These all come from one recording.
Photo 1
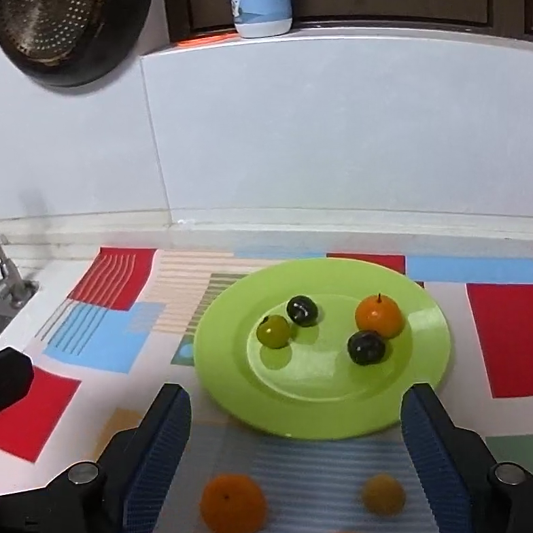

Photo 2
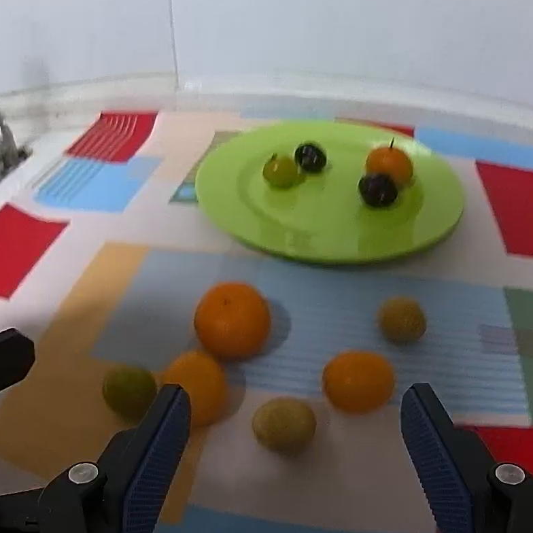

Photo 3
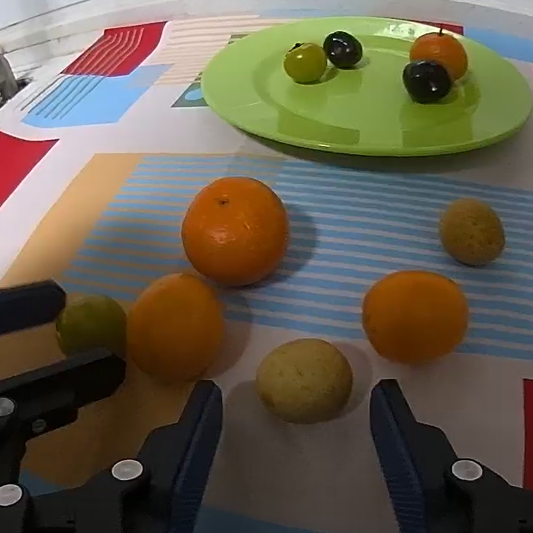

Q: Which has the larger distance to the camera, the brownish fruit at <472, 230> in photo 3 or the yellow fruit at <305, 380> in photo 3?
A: The brownish fruit
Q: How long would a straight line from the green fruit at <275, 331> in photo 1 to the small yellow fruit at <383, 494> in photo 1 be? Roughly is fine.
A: Around 17 centimeters
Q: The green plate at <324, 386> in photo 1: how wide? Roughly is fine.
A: Around 22 centimeters
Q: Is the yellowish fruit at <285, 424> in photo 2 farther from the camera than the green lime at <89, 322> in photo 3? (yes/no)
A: Yes
